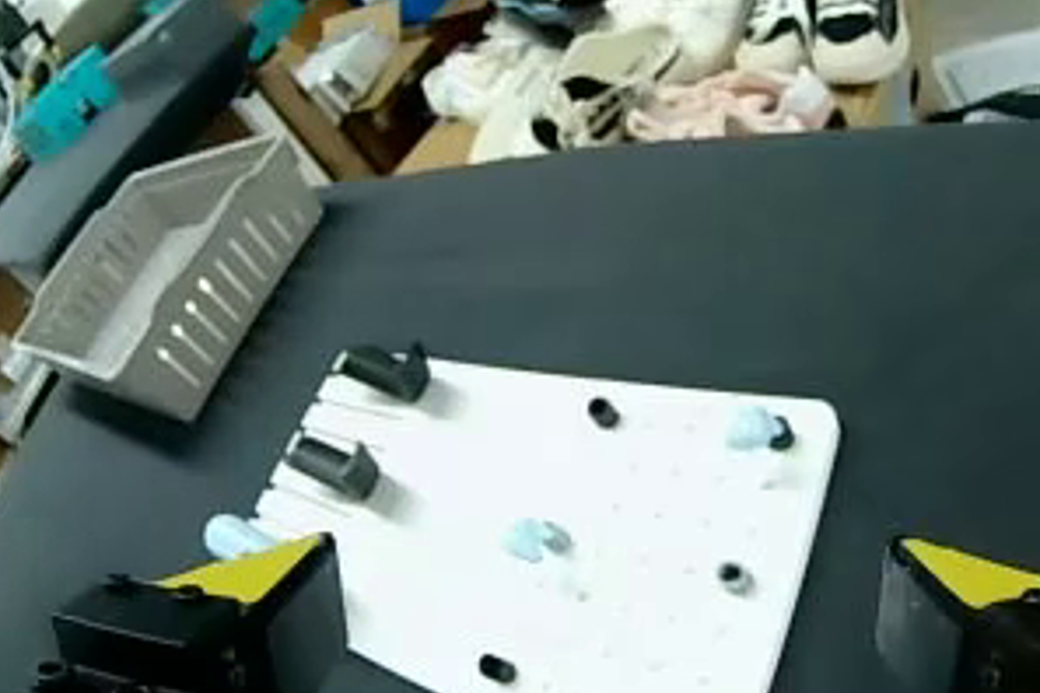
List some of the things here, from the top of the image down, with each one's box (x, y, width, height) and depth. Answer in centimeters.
- white sneaker: [529, 24, 147, 126]; 82.8 cm
- gray plastic basket: [18, 140, 304, 280]; 65.3 cm

